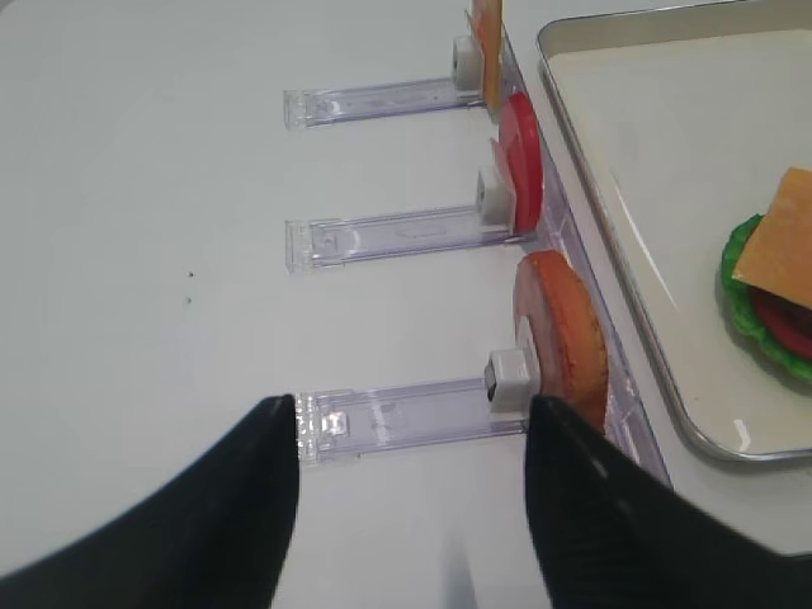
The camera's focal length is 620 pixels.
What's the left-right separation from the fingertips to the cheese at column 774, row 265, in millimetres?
Roughly 192 mm right.
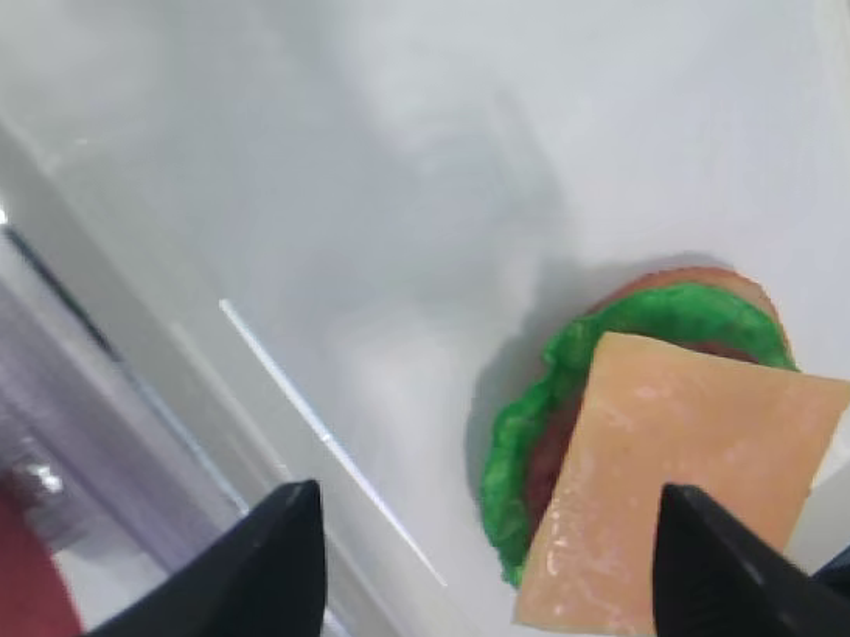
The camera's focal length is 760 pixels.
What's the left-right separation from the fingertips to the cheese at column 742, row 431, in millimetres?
Roughly 71 mm right.
